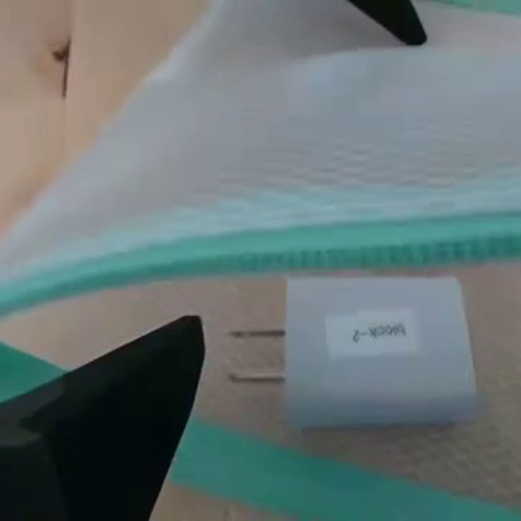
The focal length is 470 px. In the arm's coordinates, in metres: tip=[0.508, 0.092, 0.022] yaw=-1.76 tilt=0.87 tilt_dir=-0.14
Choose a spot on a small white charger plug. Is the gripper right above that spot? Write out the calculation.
Small white charger plug: at (375, 352)
Where the gripper would land: (376, 373)
Error right in the picture ≈ 0.000 m
Error up in the picture ≈ 0.006 m
Picture right, in the arm's axes = (cos(yaw), sin(yaw)) = (cos(-1.76), sin(-1.76)) = (-0.188, -0.982)
Picture up, in the arm's axes = (-sin(yaw), cos(yaw)) = (0.982, -0.188)
Move = error right × picture right + error up × picture up = 0.000 × (-0.188, -0.982) + 0.006 × (0.982, -0.188) = (0.006, -0.001) m
Goal = tip + move = (0.508, 0.092) + (0.006, -0.001) = (0.514, 0.091) m
Length of the move = √(0.006² + (-0.001)²) = 0.006 m
Lined up (within 0.02 m)? 0.006 < 0.02, so yes
